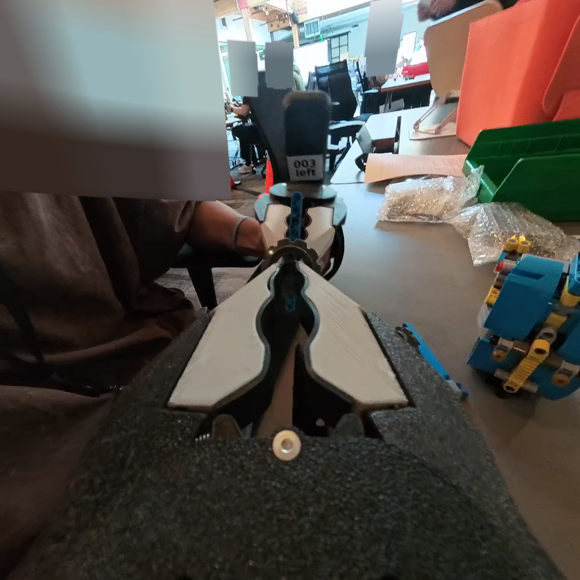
Give me the range from the camera to the blue beam at x=295, y=216. (in mm)
=> 171 mm
is the camera less than 100 mm away from the gear at x=295, y=248
=> no
If I drew a straight line from the blue beam at x=295, y=216 to the green bin at x=533, y=169, how long would it be? (in mm)
=> 398 mm
How far back from the lens is the spot at x=527, y=336? (in mm)
=> 171 mm
